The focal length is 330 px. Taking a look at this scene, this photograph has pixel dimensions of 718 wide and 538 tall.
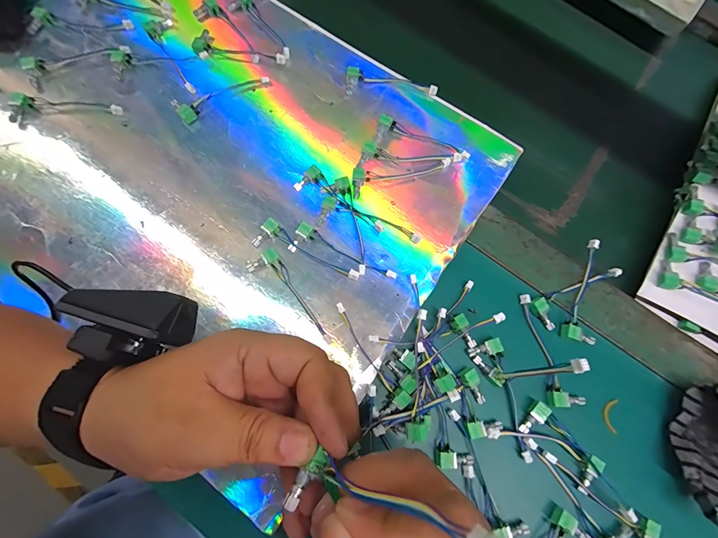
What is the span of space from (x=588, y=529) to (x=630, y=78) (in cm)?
48.8

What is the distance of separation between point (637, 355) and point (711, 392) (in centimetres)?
5.2

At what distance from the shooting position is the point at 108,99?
1.038 feet

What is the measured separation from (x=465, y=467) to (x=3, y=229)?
41.9cm

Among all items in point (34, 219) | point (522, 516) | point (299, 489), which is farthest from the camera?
point (34, 219)

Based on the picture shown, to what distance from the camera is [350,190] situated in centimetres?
30.0

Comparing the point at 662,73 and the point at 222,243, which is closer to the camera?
the point at 222,243

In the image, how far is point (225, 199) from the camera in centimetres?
29.9

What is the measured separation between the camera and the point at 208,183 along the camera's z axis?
11.92 inches

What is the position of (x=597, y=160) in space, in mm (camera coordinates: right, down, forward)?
(256, -117, 358)

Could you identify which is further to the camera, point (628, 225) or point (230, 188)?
point (628, 225)

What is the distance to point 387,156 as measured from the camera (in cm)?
31.4

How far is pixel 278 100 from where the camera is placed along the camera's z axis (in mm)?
334

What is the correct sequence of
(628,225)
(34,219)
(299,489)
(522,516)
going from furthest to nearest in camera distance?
(628,225), (34,219), (522,516), (299,489)

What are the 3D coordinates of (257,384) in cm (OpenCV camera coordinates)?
(-4.9, 5.5, 15.9)

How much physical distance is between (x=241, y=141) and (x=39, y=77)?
0.665ft

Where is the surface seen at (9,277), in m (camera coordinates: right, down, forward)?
(-0.287, 0.007, 0.274)

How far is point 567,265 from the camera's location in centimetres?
30.6

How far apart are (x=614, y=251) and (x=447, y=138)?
0.20 m

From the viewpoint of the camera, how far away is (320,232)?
0.29m

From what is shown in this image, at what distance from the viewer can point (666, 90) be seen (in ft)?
1.32

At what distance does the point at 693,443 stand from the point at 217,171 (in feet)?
1.52

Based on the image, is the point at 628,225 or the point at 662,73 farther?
the point at 662,73
